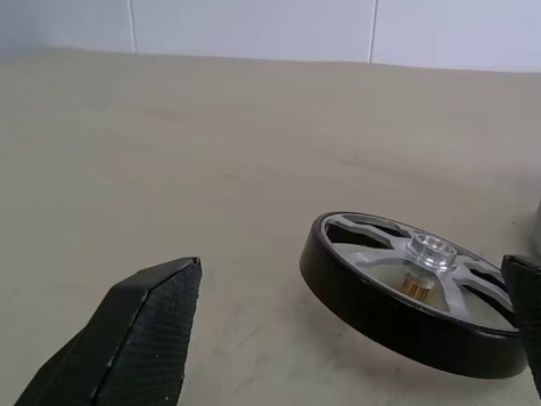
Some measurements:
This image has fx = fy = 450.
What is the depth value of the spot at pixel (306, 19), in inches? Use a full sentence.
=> The spot at pixel (306, 19) has a depth from the camera of 25.1 inches.
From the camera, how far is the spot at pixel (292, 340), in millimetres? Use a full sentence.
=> The distance from the camera to the spot at pixel (292, 340) is 141 millimetres.
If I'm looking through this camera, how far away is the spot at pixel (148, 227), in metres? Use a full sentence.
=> The distance from the camera to the spot at pixel (148, 227) is 0.203 metres.
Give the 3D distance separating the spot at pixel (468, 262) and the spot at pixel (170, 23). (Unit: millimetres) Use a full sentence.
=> Going straight from the spot at pixel (468, 262) to the spot at pixel (170, 23) covers 601 millimetres.
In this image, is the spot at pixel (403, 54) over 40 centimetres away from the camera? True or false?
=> True
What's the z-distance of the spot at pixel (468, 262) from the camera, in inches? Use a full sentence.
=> The spot at pixel (468, 262) appears at a camera distance of 6.1 inches.
